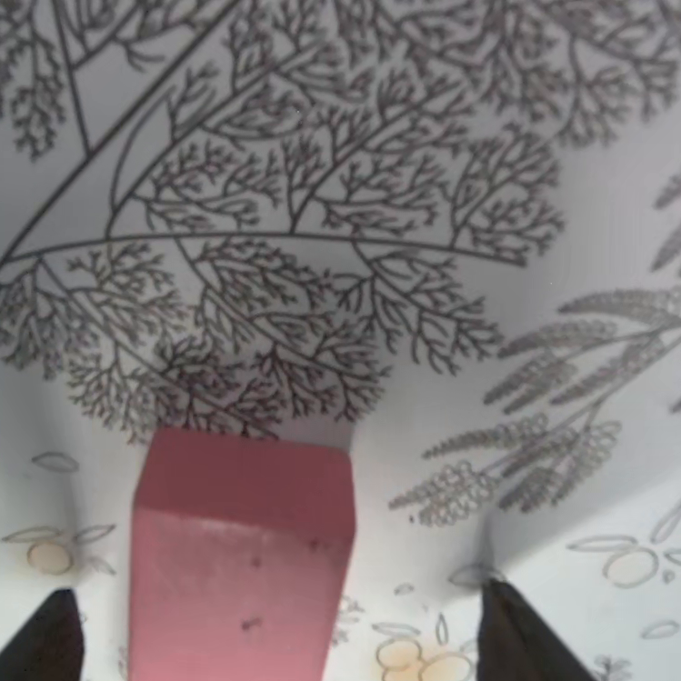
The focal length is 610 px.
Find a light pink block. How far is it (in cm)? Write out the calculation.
Location: (233, 618)
Endpoints: (128, 606), (333, 629)
Apparent size = sqrt((333 - 128)**2 + (629 - 606)**2) = 206 px
Physical size ~ 2.8 cm
Distance from the camera = focal length * physical size / apparent size = 610 * 2.8 / 206 = 8.3 cm
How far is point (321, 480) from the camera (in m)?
0.086
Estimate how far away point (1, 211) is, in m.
0.077
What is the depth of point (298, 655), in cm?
8.6
